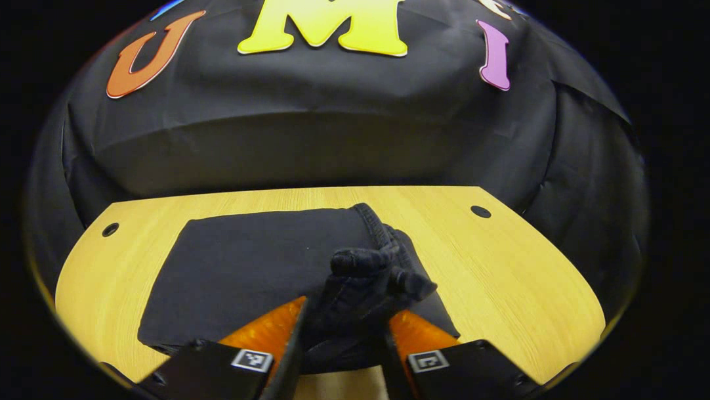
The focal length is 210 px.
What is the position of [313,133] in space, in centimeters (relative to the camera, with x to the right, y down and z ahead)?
(-8.1, -15.5, 40.0)

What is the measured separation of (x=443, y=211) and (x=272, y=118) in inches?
16.04

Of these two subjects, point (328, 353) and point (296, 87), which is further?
point (296, 87)

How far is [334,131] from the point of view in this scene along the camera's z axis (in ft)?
1.336

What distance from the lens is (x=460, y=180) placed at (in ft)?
1.853

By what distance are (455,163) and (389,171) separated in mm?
200

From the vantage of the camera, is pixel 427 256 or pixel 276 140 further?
pixel 276 140

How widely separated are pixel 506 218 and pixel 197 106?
0.749 meters

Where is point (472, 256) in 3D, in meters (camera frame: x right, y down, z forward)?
(0.192, 0.099, 0.292)

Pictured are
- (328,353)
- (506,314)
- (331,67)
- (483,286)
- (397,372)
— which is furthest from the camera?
(331,67)

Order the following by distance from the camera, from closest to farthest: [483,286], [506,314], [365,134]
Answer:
[506,314], [483,286], [365,134]

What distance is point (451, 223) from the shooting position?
1.235 feet

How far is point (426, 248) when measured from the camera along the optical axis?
0.998 ft

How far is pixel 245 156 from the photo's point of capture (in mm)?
390

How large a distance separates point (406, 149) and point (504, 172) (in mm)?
427

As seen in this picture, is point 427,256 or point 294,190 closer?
point 427,256

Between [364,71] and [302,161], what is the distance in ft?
0.823

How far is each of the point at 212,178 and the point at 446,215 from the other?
514 mm

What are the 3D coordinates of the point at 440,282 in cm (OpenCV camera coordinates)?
(11.6, 12.1, 24.3)

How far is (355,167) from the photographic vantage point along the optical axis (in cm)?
46.2

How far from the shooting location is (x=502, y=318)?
0.181m

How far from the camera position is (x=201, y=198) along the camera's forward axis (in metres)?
0.387

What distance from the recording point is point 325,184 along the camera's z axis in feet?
1.533
